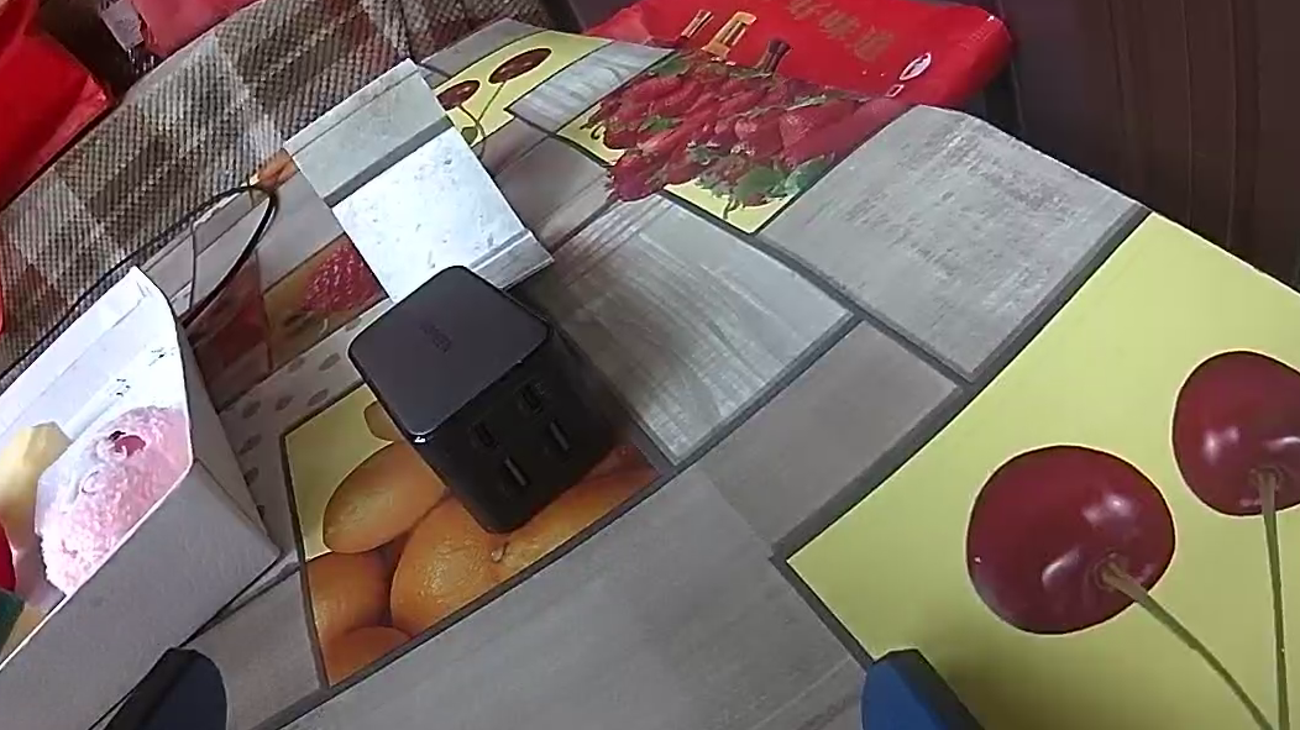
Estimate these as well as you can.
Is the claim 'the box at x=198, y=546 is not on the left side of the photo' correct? no
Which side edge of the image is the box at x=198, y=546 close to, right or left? left
